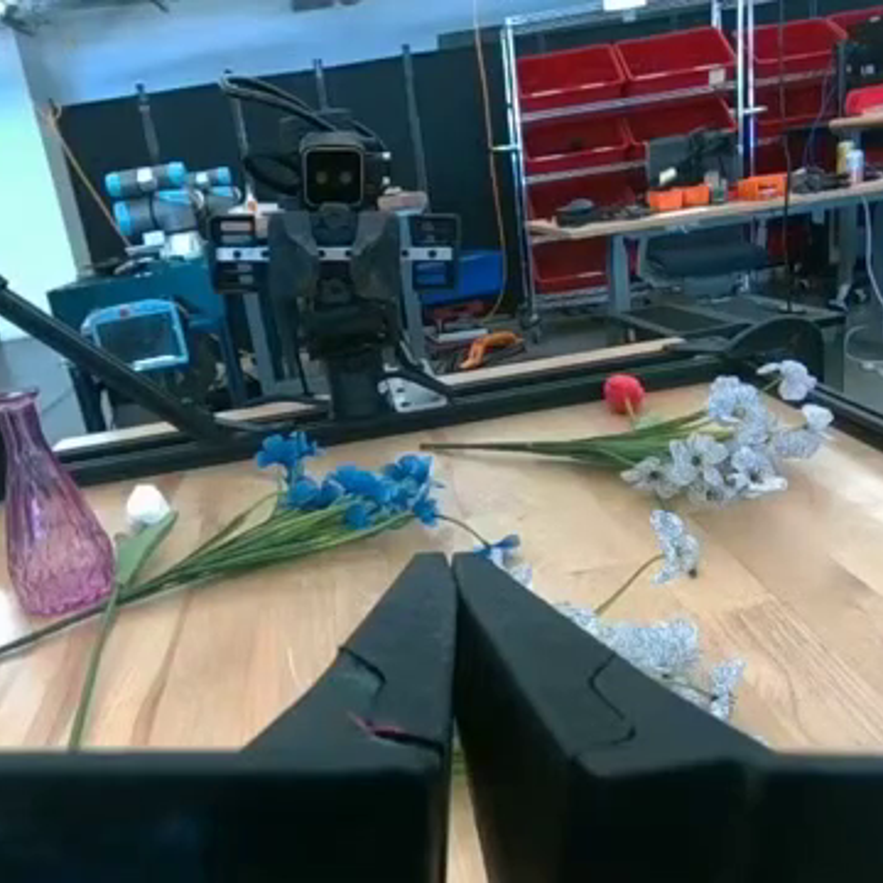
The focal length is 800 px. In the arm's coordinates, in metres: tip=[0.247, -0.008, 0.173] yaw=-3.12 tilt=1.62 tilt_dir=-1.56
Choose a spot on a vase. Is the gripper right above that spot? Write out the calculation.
Vase: pixel (57, 540)
Spot straight below the gripper: below the picture
Error right in the picture ≈ -0.238 m
Error up in the picture ≈ 0.361 m
Picture right, in the arm's axes = (cos(yaw), sin(yaw)) = (cos(-3.12), sin(-3.12)) = (-1.000, -0.022)
Picture up, in the arm's axes = (-sin(yaw), cos(yaw)) = (0.022, -1.000)
Move = error right × picture right + error up × picture up = -0.238 × (-1.000, -0.022) + 0.361 × (0.022, -1.000) = (0.246, -0.356) m
Target = tip + move = (0.247, -0.008) + (0.246, -0.356) = (0.493, -0.364) m
Distance to move = √(0.246² + (-0.356)²) = 0.433 m
Lined up (within 0.02 m)? 0.433 ≥ 0.02, so no
